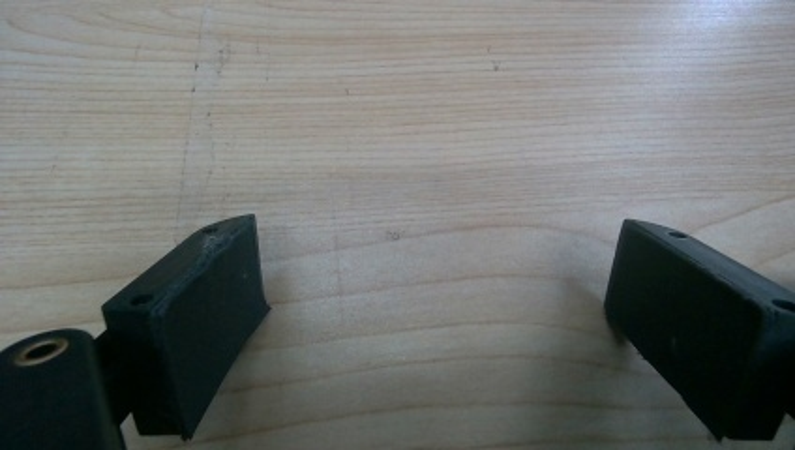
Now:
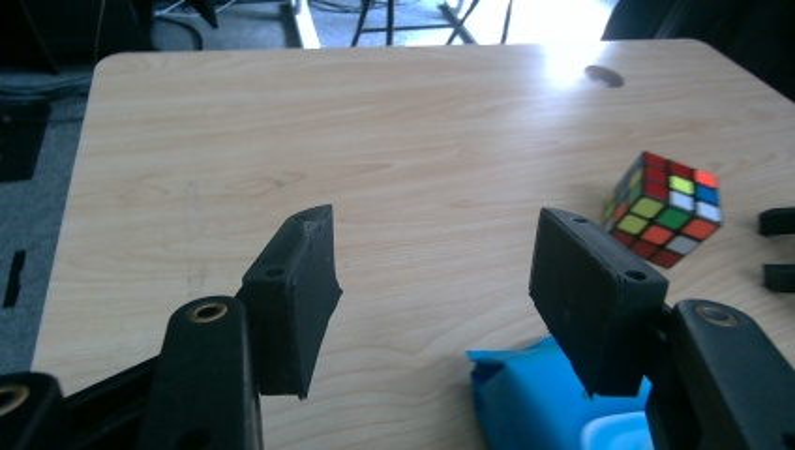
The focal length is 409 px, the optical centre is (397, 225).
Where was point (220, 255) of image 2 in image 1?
[257, 32]
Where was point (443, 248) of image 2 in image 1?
[703, 55]
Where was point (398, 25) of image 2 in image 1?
out of view
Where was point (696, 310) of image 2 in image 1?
on the gripper
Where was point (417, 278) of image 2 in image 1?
[647, 105]
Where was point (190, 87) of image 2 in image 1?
out of view
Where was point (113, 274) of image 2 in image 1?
[73, 47]
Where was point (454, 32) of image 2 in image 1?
out of view
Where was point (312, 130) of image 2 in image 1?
out of view
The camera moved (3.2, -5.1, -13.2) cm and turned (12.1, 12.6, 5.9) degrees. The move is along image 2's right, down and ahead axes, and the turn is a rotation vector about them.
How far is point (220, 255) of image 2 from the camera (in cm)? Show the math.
Same point in image 1: (257, 32)
Lens distortion: small
With the camera's turn undone = (257, 32) rotated by (-12.1, -12.6, -5.9) degrees = (145, 135)
Disparity in y = 135 - 255 = -120 px
Pixels from centre = 135 - 225 = -90 px
Depth = (focal length × move down - pixels from centre × move ahead) / disparity = (409 × (-5.1) - (-90) × (-13.2)) / (-120) = (-2085.9 - 1188) / (-120) = -3273.9 / (-120) = 27.3 cm
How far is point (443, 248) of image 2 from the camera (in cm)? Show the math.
Same point in image 1: (703, 55)
Lens distortion: small
With the camera's turn undone = (703, 55) rotated by (-12.1, -12.6, -5.9) degrees = (556, 142)
Disparity in x = 556 - 443 = 113 px
Pixels from centre = 556 - 397 = 159 px
Depth = (focal length × move right - pixels from centre × move ahead) / disparity = (409 × 3.2 - 159 × (-13.2)) / 113 = (1308.8 - (-2098.8)) / 113 = 3407.6 / 113 = 30.2 cm
